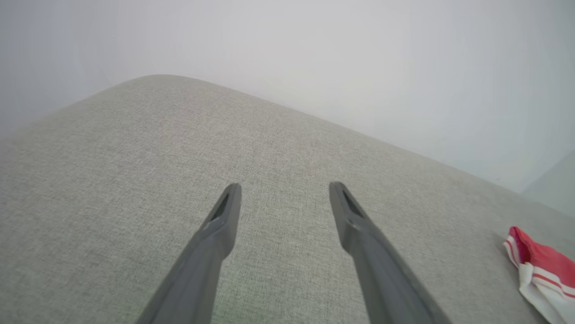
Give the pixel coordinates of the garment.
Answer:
(538, 270)

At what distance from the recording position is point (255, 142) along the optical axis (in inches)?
10.98

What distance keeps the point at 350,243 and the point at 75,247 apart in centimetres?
17.3

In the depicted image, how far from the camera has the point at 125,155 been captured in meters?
0.211

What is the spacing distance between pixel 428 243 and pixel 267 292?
0.168 meters

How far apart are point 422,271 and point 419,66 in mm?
465

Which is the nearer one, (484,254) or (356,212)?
(356,212)

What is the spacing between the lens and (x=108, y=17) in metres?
0.504

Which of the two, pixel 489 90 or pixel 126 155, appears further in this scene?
pixel 489 90

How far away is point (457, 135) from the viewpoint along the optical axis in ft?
1.883

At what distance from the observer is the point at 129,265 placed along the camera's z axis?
13.9 centimetres

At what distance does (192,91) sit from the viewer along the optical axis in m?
0.367

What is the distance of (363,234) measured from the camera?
0.240 feet

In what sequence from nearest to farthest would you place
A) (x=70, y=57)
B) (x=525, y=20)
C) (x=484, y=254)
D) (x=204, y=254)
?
(x=204, y=254) → (x=484, y=254) → (x=525, y=20) → (x=70, y=57)

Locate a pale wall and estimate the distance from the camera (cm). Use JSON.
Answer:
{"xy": [359, 54], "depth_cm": 49.6}

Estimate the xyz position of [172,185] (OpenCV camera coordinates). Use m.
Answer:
(-0.101, 0.028, 0.195)

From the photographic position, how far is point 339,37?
18.97 inches

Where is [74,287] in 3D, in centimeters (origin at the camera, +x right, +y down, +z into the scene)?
(-12.3, 7.8, 12.2)
